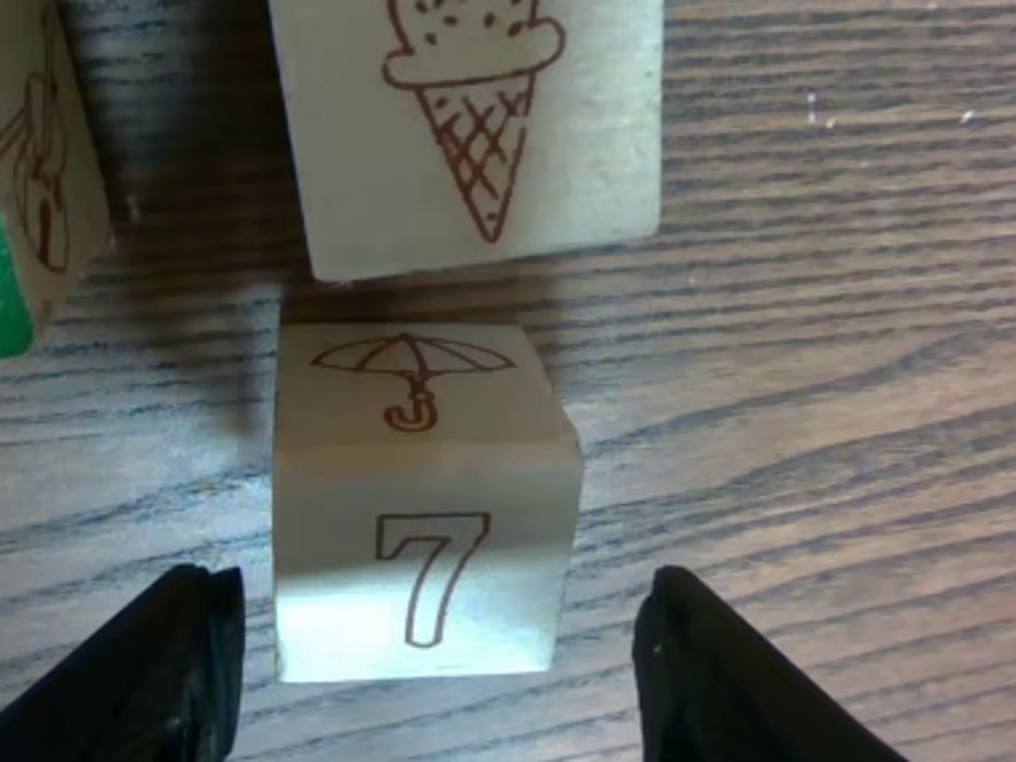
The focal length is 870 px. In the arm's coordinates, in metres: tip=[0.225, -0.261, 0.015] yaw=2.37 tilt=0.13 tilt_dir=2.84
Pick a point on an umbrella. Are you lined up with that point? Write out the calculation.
Umbrella: at (412, 358)
Spot straight below the gripper: (402, 618)
Offset right in the picture ~ 0.003 m
Offset up in the picture ~ 0.024 m
Picture right, in the arm's axes = (cos(yaw), sin(yaw)) = (cos(2.37), sin(2.37)) = (-0.717, 0.697)
Picture up, in the arm's axes = (-sin(yaw), cos(yaw)) = (-0.697, -0.717)
Move = offset right * picture right + offset up * picture up = 0.003 * (-0.717, 0.697) + 0.024 * (-0.697, -0.717) = (-0.019, -0.015) m
New position = tip + move = (0.225, -0.261) + (-0.019, -0.015) = (0.206, -0.276) m
Distance to move = sqrt((-0.019)**2 + (-0.015)**2) = 0.024 m
Lined up (within 0.02 m)? 0.024 >= 0.02, so no
